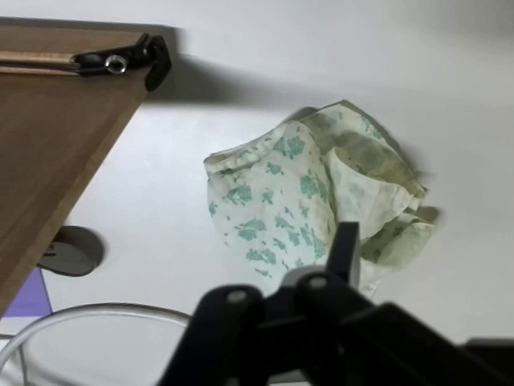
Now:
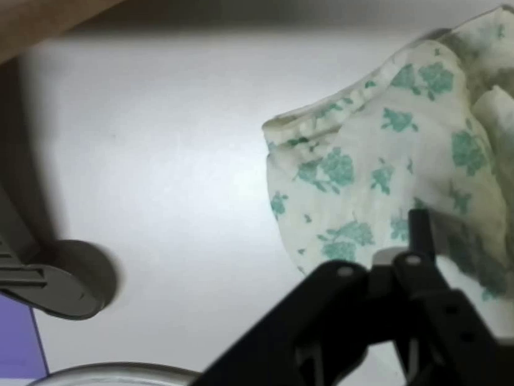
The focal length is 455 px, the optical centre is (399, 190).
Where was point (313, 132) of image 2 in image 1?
[235, 166]
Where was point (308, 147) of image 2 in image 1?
[233, 178]
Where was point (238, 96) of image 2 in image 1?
[187, 141]
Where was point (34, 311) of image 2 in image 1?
[42, 270]
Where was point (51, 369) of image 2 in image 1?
[54, 309]
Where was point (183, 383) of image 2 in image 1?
[150, 313]
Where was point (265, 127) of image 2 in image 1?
[205, 162]
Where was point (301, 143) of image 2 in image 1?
[228, 174]
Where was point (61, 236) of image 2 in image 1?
[65, 224]
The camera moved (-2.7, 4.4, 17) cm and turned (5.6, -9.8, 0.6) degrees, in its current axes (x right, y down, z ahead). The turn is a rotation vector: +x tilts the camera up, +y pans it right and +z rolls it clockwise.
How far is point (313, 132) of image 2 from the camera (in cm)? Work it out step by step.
In image 1: (235, 166)
Lens distortion: small
Corrected for the turn = (235, 166) rotated by (-5.6, 9.8, -0.6) degrees = (319, 212)
Disparity in y = 212 − 132 = 80 px
Pixels from centre = 212 − 190 = 22 px
Depth = (focal length × move down − pixels from centre × move ahead) ÷ disparity = (455 × 4.4 − 22 × 17) ÷ 80 = (2002 − 374) ÷ 80 = 1628 ÷ 80 = 20.4 cm
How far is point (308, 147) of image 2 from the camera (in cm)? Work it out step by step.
In image 1: (233, 178)
Lens distortion: small
Corrected for the turn = (233, 178) rotated by (-5.6, 9.8, -0.6) degrees = (317, 223)
Disparity in y = 223 − 147 = 76 px
Pixels from centre = 223 − 190 = 33 px
Depth = (focal length × move down − pixels from centre × move ahead) ÷ disparity = (455 × 4.4 − 33 × 17) ÷ 76 = (2002 − 561) ÷ 76 = 1441 ÷ 76 = 19.0 cm
